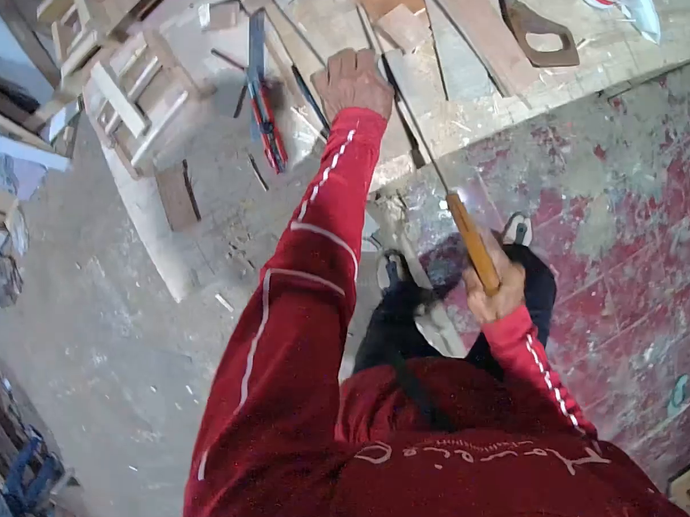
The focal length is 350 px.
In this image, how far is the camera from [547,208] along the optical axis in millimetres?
1041

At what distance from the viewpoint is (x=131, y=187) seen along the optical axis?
0.56m

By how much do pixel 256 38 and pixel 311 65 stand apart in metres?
0.11

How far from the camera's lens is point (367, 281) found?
4.292 feet

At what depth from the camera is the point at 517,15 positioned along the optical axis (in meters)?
0.39

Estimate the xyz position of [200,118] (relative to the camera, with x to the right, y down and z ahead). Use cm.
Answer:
(-24.6, -22.6, 51.5)

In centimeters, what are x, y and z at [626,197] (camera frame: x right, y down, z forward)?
(102.8, -23.1, 98.2)

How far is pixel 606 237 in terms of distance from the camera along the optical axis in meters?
1.03

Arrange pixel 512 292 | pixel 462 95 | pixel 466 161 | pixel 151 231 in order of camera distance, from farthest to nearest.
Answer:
1. pixel 466 161
2. pixel 151 231
3. pixel 462 95
4. pixel 512 292

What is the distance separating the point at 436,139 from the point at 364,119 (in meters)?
0.13

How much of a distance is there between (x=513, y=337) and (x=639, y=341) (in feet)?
4.37

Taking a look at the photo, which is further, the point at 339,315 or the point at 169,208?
the point at 169,208

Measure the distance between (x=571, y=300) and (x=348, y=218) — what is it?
112.1cm

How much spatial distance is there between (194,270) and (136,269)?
1124 millimetres

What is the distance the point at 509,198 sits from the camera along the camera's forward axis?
1052 millimetres

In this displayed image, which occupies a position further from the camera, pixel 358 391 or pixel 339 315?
pixel 358 391

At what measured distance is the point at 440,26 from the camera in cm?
41.7

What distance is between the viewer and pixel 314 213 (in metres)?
0.35

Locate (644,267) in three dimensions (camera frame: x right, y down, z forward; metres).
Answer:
(1.193, 0.038, 1.038)

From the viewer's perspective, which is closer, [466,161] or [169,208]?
[169,208]

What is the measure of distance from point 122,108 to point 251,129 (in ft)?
0.81

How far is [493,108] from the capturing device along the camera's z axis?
45.6 cm

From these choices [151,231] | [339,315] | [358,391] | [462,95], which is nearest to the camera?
[339,315]
